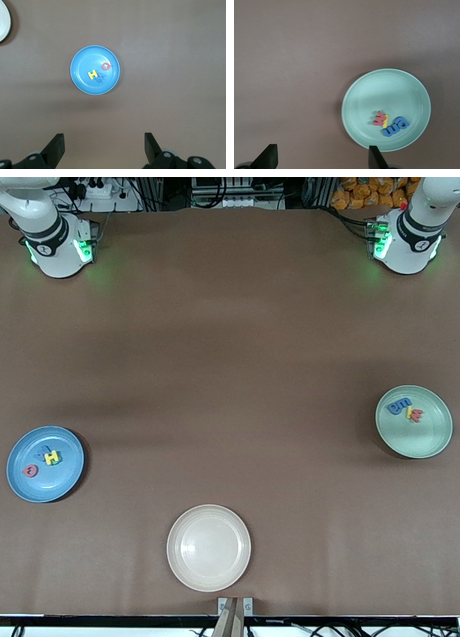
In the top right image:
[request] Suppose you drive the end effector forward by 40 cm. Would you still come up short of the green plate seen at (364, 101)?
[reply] no
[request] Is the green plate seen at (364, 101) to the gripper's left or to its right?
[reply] right
